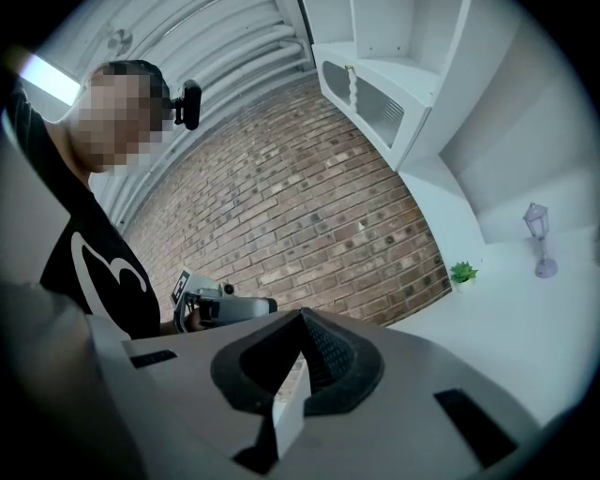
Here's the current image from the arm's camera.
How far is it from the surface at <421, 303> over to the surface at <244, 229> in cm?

About 93.5 cm

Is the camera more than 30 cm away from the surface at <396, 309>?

Yes

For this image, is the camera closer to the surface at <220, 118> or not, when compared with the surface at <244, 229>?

No

